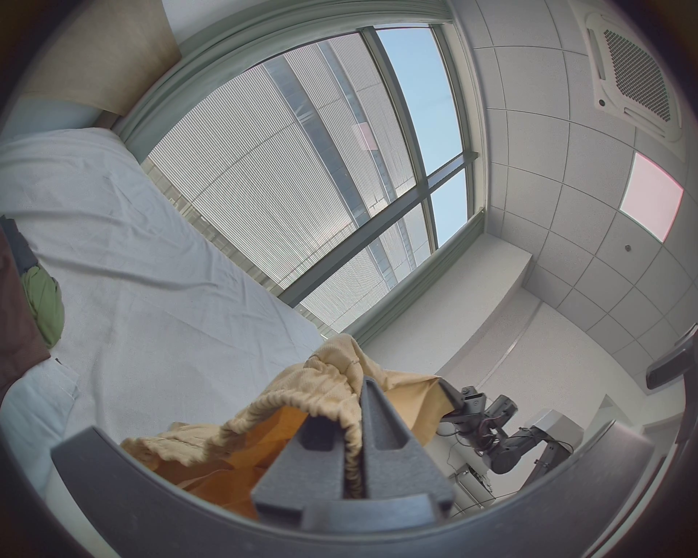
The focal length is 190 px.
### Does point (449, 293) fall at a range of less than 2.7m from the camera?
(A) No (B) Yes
B

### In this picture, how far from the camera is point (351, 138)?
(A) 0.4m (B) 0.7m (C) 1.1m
C

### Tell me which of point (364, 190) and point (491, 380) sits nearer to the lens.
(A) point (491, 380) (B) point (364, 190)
B

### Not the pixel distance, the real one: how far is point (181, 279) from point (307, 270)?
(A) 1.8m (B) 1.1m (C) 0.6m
B

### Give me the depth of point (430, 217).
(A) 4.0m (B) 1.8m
B

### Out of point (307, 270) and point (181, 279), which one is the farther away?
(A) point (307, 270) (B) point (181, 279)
A

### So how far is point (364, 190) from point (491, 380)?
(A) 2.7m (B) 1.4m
A

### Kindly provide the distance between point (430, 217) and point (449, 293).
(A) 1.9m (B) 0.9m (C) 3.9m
B

